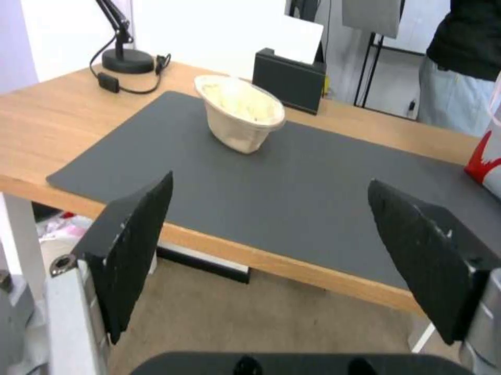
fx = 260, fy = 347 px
Operator: I need the width of the beige shallow paper-pulp bowl.
Robot: About 14.0 centimeters.
Operator: Roughly how far is the beige shallow paper-pulp bowl at column 230, row 119 from the bag at column 484, row 165 in the actual scene?
Robot: About 54.2 centimeters.
Operator: Checking: how far is the bag from my camera right now?
Robot: About 53.1 centimeters.
Operator: How far off is the beige shallow paper-pulp bowl from whoever took this picture?
Robot: About 43.8 centimeters.
